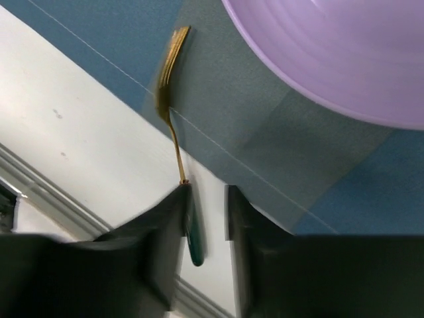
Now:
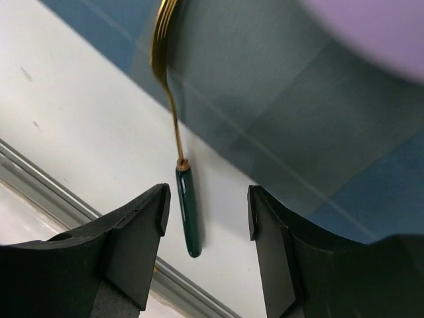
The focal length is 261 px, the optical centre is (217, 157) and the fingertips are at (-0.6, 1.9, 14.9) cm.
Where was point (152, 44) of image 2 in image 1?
[157, 91]
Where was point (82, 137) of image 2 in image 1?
[101, 164]
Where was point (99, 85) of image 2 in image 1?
[116, 122]
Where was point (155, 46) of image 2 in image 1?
[159, 93]
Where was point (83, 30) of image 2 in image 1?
[103, 80]
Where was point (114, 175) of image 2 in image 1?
[128, 195]
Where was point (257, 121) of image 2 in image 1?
[244, 148]
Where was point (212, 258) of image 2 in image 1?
[213, 266]
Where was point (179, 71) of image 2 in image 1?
[179, 111]
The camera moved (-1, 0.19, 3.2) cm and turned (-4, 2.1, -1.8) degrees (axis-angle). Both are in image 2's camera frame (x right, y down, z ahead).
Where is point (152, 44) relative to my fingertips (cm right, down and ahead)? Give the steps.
Same point in image 1: (157, 91)
Lens distortion: small
Without the rotation = (157, 91) rotated by (4, -2.1, 1.8) degrees = (148, 68)
Disparity in y = 68 − 44 = 24 px
Pixels from centre = 68 − 157 = -89 px
Depth = (focal length × move down − pixels from centre × move ahead) / disparity = (261 × 0.19 − (-89) × 3.2) / 24 = (49.59 − (-284.8)) / 24 = 334.39 / 24 = 13.9 cm
Right of the camera = (x − centre x) × depth / focal length = (152 − 217) × 13.9 / 261 = -3.5 cm
Down from the camera = (y − centre y) × depth / focal length = (44 − 157) × 13.9 / 261 = -6.0 cm
From the fingertips = (right, down, depth) − fingertips = (-3.5, -6.0, 13.9) − (-0.6, 1.9, 14.9) = (-2.9, -7.9, -1.0) cm
Between the fingers? no
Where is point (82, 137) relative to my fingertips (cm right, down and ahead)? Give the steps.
Same point in image 1: (101, 164)
Lens distortion: small
Without the rotation = (101, 164) rotated by (4, -2.1, 1.8) degrees = (89, 142)
Disparity in x = 89 − 82 = 7 px, too small to triangulate
Depth ≈ 19.1 cm
Right of the camera = (x − centre x) × depth / focal length = (82 − 217) × 19.1 / 261 = -9.9 cm
Down from the camera = (y − centre y) × depth / focal length = (137 − 157) × 19.1 / 261 = -1.5 cm
From the fingertips = (right, down, depth) − fingertips = (-9.9, -1.5, 19.1) − (-0.6, 1.9, 14.9) = (-9.3, -3.4, 4.2) cm
Between the fingers? no
